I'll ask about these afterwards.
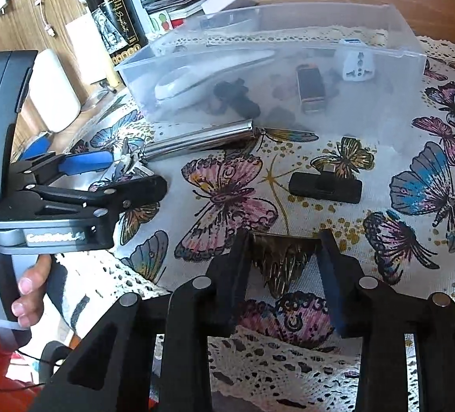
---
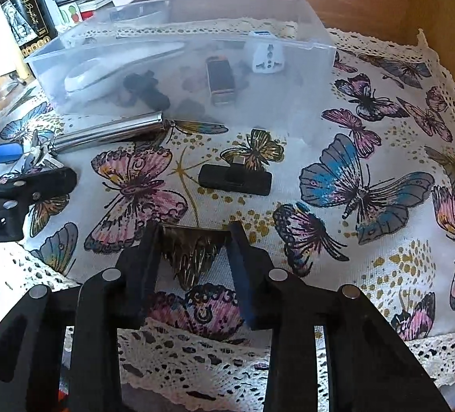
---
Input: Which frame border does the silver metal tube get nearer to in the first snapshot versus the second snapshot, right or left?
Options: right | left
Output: right
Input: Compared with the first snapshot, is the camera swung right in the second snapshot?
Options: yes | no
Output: yes
